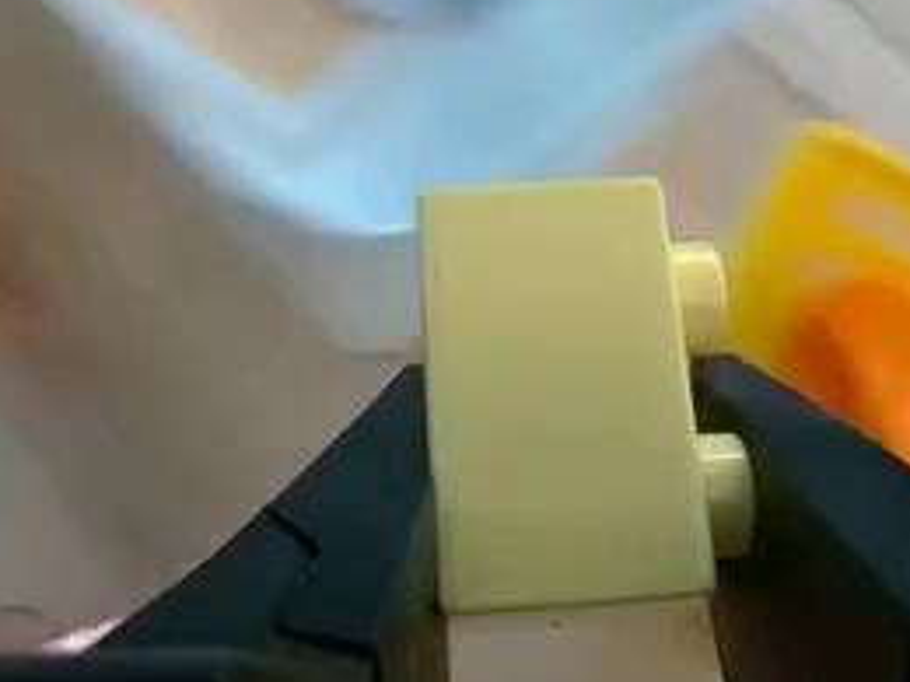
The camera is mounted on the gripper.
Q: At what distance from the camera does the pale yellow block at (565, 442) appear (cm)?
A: 8.5 cm.
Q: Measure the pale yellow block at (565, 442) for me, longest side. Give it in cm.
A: 3.2 cm.
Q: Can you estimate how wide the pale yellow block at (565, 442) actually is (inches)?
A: 0.8 in.
